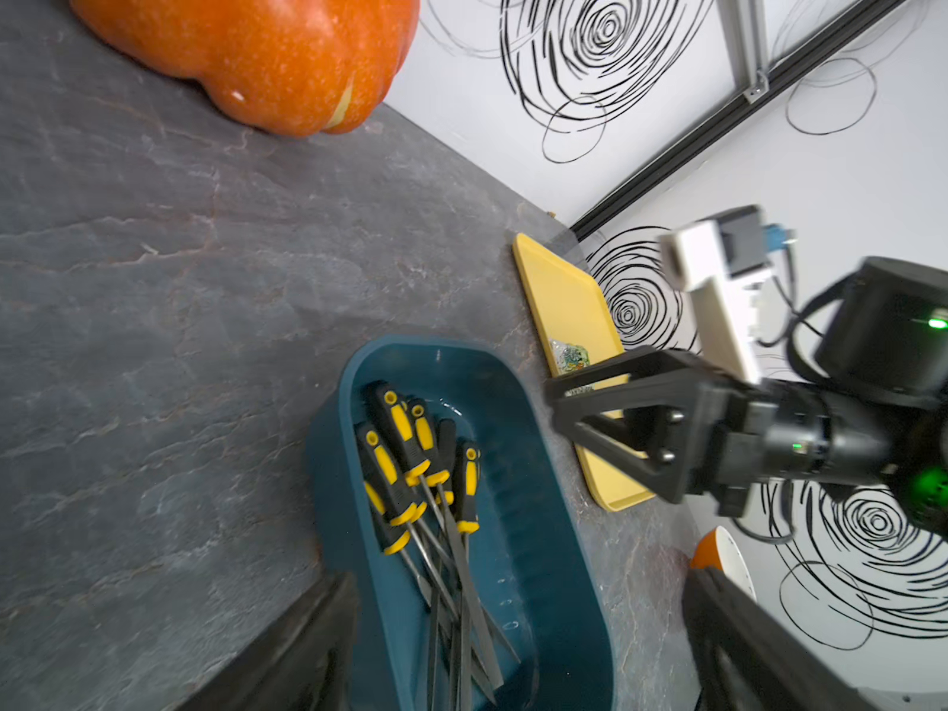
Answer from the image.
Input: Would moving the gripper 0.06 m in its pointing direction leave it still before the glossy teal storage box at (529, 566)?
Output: Yes.
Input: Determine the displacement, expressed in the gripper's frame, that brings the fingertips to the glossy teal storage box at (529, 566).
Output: Right by 0.008 m, then down by 0.182 m, then forward by 0.143 m.
